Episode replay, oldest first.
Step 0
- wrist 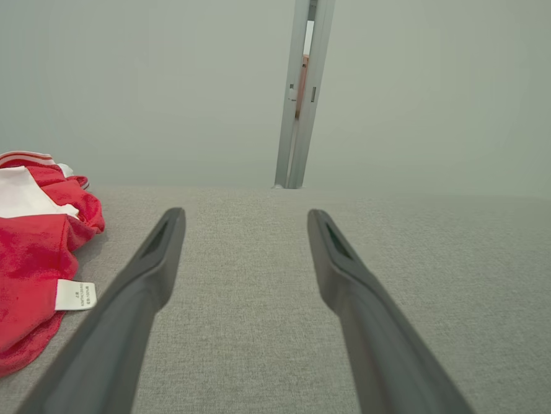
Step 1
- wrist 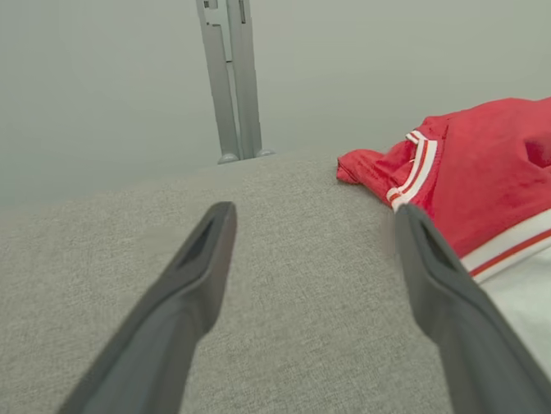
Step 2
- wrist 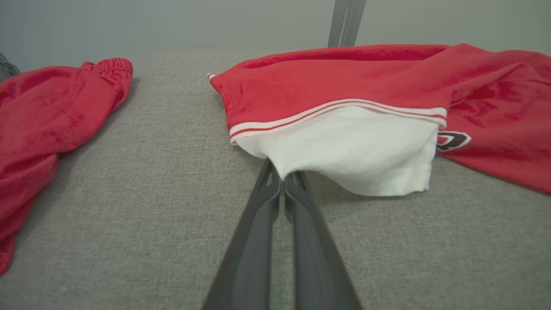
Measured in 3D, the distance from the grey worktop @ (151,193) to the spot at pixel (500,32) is 96cm.
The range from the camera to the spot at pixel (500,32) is 59cm.
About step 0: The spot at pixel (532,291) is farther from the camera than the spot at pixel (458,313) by 5cm.
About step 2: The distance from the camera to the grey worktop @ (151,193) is 14cm.
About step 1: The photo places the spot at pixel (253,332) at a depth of 24cm.
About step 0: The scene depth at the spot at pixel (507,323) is 30cm.
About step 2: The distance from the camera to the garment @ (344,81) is 19cm.
